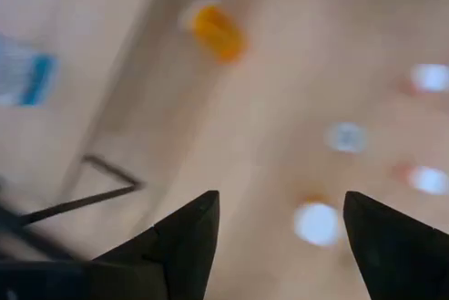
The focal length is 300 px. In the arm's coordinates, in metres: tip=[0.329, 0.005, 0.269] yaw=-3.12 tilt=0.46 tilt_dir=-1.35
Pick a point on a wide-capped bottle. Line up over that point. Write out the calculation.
Wide-capped bottle: at (316, 222)
Where the gripper would land: (282, 195)
Offset right in the picture ~ 0.036 m
Offset up in the picture ~ -0.028 m
Picture right, in the arm's axes = (cos(yaw), sin(yaw)) = (cos(-3.12), sin(-3.12)) = (-1.000, -0.022)
Picture up, in the arm's axes = (-sin(yaw), cos(yaw)) = (0.022, -1.000)
Move = offset right * picture right + offset up * picture up = 0.036 * (-1.000, -0.022) + (-0.028) * (0.022, -1.000) = (-0.037, 0.027) m
New position = tip + move = (0.329, 0.005) + (-0.037, 0.027) = (0.292, 0.032) m
Distance to move = sqrt((-0.037)**2 + 0.027**2) = 0.046 m
Lined up before moving (within 0.02 m)? 0.046 >= 0.02, so no
